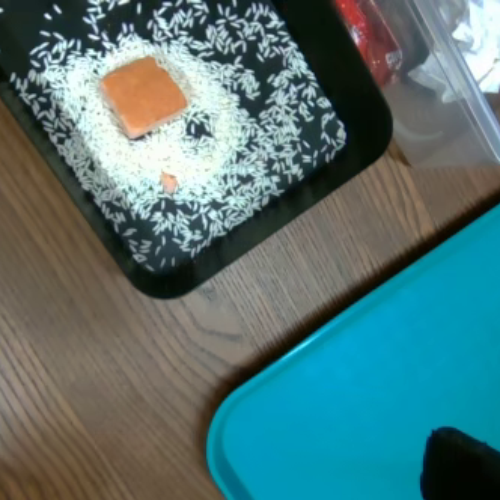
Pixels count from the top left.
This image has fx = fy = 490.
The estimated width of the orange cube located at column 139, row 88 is four centimetres.
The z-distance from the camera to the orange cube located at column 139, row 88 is twenty-eight centimetres.
